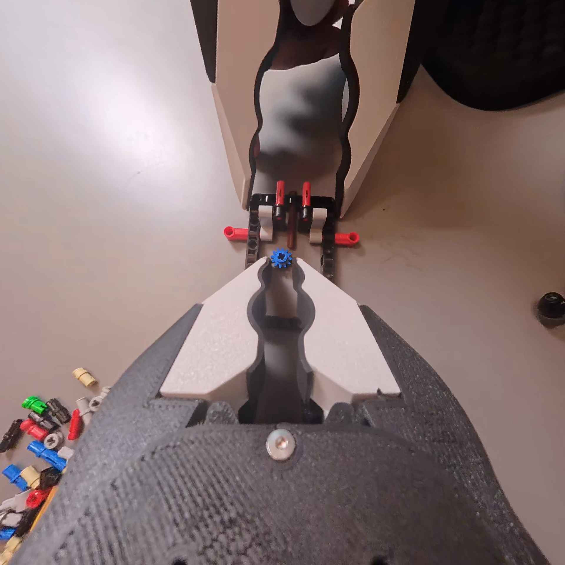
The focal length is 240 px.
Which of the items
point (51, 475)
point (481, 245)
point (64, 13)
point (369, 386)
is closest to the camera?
point (369, 386)

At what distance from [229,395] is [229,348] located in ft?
0.049

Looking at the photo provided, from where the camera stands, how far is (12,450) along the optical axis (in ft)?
0.439

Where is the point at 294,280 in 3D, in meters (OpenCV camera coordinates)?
(0.006, -0.001, 0.128)

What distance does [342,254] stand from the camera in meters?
0.159

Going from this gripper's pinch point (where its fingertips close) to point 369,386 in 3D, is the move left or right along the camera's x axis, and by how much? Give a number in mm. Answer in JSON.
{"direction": "right", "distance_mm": 24}

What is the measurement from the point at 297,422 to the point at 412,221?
14.9 cm

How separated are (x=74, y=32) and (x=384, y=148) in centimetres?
26.9

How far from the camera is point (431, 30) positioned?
0.100 m

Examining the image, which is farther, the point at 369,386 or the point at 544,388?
the point at 544,388

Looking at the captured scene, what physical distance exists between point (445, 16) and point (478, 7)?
0.024m

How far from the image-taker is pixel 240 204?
166 mm

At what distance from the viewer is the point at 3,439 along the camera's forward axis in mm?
131

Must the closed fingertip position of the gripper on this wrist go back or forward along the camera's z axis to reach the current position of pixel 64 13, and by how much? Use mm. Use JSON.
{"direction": "forward", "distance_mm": 46}

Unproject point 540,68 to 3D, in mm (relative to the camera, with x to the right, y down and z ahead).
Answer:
(181, -150, 166)

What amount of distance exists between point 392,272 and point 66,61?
0.984ft

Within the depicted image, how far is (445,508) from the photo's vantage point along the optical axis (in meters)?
0.042

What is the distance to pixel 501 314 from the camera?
0.150 metres

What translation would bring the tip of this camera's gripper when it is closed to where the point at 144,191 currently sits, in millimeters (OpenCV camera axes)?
(-98, -50, 15)

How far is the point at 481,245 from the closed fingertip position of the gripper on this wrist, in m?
0.135

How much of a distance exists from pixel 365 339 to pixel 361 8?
0.132m

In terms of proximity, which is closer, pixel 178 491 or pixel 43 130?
pixel 178 491

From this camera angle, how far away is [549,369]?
0.143 m

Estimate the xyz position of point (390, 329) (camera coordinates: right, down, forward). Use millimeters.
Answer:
(38, 17, 85)

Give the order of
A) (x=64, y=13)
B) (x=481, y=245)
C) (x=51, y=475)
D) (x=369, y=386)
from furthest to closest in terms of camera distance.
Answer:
(x=64, y=13)
(x=481, y=245)
(x=51, y=475)
(x=369, y=386)

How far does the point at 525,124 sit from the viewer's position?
17.9cm
